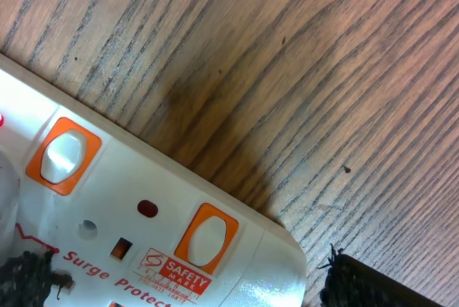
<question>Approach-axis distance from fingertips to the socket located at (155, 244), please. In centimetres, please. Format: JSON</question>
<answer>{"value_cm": 0.8}</answer>
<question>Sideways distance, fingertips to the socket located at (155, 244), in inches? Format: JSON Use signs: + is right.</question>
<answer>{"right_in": -0.4}</answer>
